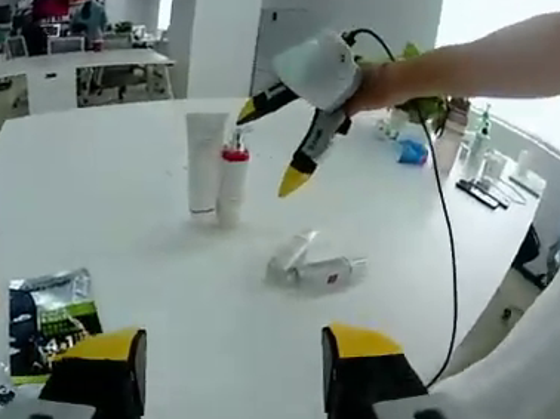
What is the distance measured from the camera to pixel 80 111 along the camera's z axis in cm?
86.9

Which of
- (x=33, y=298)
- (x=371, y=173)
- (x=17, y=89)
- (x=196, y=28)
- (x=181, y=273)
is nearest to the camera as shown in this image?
(x=33, y=298)

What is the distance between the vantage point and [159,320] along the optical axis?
328mm

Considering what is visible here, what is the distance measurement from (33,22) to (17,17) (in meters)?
0.829

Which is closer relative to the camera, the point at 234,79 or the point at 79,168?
the point at 79,168

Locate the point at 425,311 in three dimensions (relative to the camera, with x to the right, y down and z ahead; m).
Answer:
(0.224, 0.154, 0.420)

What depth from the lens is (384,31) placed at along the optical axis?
236.4 centimetres

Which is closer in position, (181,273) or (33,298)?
(33,298)

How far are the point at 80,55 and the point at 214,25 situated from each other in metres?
1.340

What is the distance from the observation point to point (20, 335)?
0.239 metres

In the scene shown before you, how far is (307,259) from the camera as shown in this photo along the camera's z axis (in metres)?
0.477

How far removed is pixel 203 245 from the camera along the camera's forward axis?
0.459 m

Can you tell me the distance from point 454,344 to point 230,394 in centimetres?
31.1

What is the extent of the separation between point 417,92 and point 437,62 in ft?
0.150

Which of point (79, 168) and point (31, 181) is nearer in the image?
point (31, 181)

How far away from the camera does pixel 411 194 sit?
75.4 cm

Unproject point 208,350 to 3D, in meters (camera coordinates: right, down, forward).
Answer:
(-0.073, 0.155, 0.313)

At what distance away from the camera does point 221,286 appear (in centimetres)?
39.8

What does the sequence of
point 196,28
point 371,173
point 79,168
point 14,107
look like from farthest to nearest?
point 14,107 > point 196,28 > point 371,173 > point 79,168

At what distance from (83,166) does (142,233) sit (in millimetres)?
278

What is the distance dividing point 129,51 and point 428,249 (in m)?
3.209

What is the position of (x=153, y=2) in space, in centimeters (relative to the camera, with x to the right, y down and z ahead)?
(-236.6, -411.0, 483.6)

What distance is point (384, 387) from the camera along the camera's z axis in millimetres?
75
